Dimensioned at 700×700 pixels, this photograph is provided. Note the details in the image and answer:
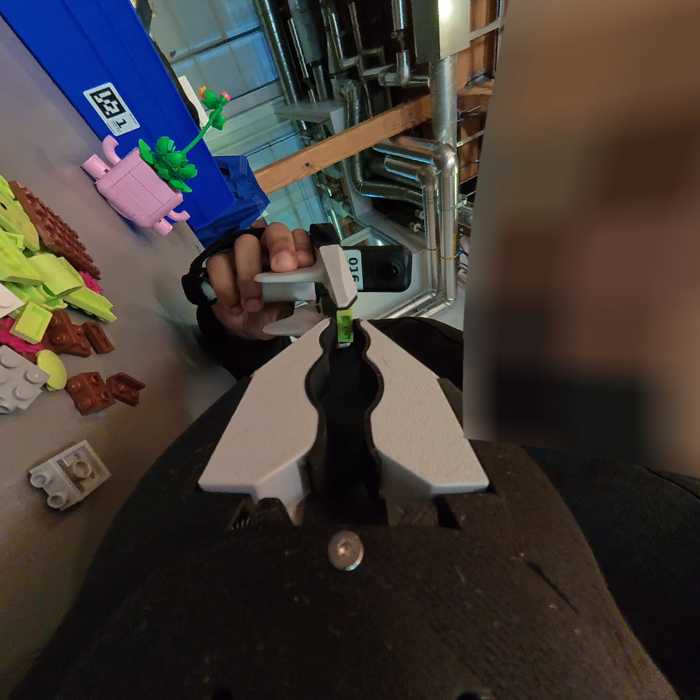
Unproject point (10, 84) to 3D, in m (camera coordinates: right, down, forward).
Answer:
(-0.240, -0.187, 0.207)

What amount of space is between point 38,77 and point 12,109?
0.402ft

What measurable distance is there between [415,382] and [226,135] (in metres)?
6.377

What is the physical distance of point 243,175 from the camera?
2148 mm

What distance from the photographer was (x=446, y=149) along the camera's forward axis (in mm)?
2404

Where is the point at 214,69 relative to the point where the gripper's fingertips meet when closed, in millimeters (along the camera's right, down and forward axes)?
(-2136, -4416, 4479)

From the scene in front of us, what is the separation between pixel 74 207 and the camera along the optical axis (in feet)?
0.659

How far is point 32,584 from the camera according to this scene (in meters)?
0.078

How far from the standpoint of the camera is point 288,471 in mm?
67

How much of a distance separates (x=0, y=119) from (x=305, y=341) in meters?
0.240

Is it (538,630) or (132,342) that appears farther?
(132,342)

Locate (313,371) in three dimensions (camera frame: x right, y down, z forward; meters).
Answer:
(-0.012, 0.007, 0.098)

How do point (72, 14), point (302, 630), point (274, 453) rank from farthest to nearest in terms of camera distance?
point (72, 14) > point (274, 453) > point (302, 630)

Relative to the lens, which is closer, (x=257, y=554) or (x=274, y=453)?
(x=257, y=554)

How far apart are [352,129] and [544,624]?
10.808 feet

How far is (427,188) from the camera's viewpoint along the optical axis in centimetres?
270.5

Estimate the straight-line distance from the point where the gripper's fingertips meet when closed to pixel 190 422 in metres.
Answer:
0.133

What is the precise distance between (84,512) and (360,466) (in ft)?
0.617

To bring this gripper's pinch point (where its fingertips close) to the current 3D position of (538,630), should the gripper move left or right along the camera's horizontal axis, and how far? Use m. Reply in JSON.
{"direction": "right", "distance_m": 0.027}

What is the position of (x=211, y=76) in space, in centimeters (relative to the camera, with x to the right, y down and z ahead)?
(-220.0, -434.5, 465.8)

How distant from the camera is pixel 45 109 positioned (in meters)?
0.240

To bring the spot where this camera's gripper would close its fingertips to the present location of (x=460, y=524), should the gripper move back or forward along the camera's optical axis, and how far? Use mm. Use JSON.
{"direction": "back", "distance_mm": 95}

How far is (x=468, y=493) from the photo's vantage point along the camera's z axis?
2.50 inches

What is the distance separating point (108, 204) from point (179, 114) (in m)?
0.164

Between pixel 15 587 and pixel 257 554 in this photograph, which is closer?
pixel 257 554

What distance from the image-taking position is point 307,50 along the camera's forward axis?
156.42 inches

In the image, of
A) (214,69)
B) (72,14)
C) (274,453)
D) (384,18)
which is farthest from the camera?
(214,69)
